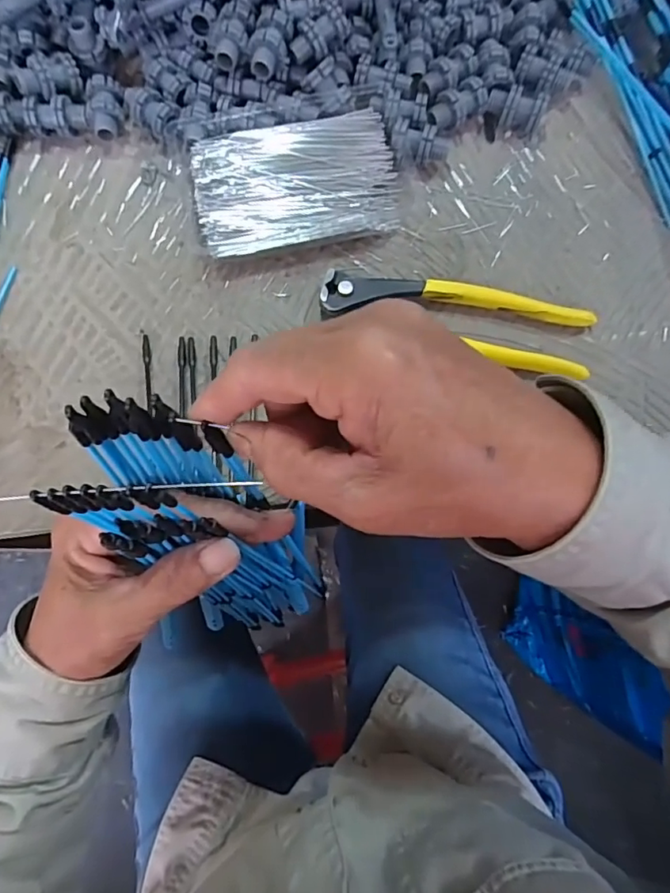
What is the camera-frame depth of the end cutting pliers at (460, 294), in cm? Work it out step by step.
Opposite edges: (319, 305), (587, 370)
Actual size parallel to the image plane ≈ 17.1 cm
Size in pixels = √((587 − 319)² + (370 − 305)²) = 276 px
Focal length ≈ 530 px
Distance from the camera = focal length × actual size ÷ size in pixels = 530 × 17.1 ÷ 276 = 32.8 cm
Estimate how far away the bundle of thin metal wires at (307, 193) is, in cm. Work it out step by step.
Opposite edges: (195, 206), (397, 173)
Actual size parallel to the image plane ≈ 13.3 cm
Size in pixels = √((397 − 195)² + (206 − 173)²) = 205 px
Distance from the camera = focal length × actual size ÷ size in pixels = 530 × 13.3 ÷ 205 = 34.4 cm
